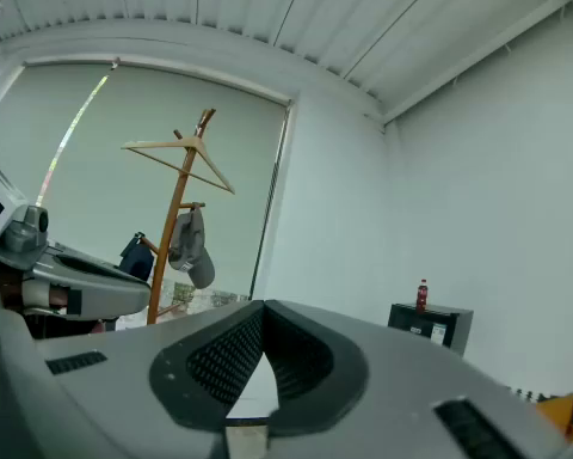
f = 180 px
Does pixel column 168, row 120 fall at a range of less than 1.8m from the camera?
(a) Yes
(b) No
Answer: (a)
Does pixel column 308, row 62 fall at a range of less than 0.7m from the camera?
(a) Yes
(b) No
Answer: (b)
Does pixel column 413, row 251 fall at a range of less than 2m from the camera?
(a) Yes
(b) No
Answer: (a)
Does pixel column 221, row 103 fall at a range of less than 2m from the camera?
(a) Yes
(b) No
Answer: (a)
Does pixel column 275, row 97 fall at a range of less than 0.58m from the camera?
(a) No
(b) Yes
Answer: (a)
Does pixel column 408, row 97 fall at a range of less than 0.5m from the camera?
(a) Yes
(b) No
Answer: (b)
